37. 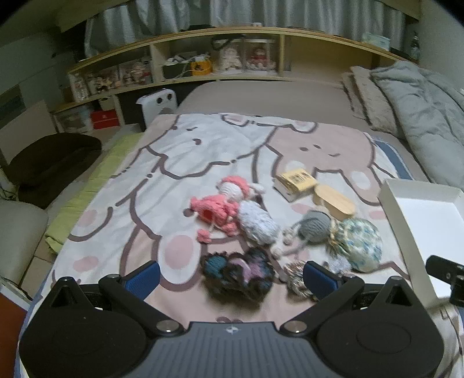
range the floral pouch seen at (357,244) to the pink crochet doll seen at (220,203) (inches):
8.6
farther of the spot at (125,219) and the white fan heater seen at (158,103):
white fan heater seen at (158,103)
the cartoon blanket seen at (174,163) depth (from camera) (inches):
18.6
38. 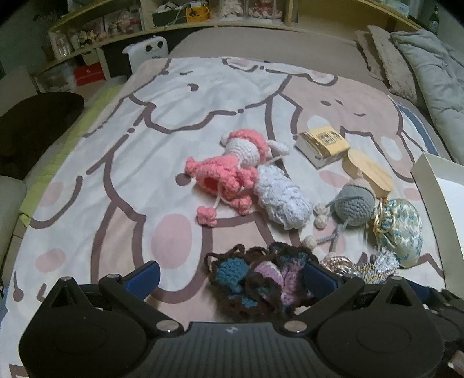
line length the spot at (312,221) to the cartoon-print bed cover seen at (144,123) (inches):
11.8
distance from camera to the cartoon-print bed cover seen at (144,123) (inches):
12.6
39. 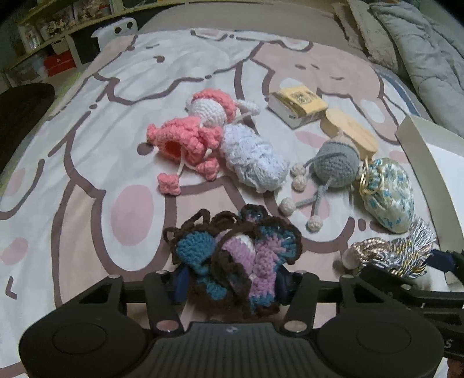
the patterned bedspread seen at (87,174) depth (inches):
7.8
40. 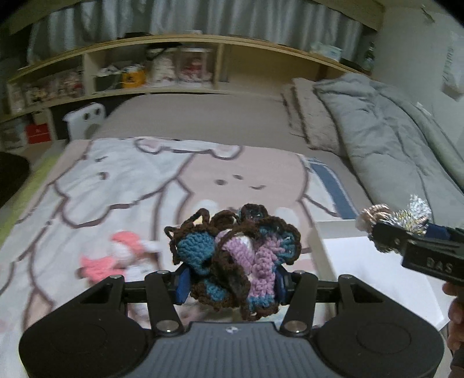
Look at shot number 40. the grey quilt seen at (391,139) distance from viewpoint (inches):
21.9
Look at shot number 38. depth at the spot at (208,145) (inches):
11.8
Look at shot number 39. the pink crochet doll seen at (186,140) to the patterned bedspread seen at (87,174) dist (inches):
4.8
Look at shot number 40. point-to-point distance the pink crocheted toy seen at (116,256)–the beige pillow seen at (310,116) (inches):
30.8
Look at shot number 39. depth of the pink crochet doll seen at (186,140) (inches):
7.2
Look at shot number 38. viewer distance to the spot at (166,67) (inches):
17.3
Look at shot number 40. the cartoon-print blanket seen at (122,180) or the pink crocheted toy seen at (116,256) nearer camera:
pink crocheted toy
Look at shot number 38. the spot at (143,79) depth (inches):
16.2
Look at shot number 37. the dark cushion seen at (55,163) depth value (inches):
29.9
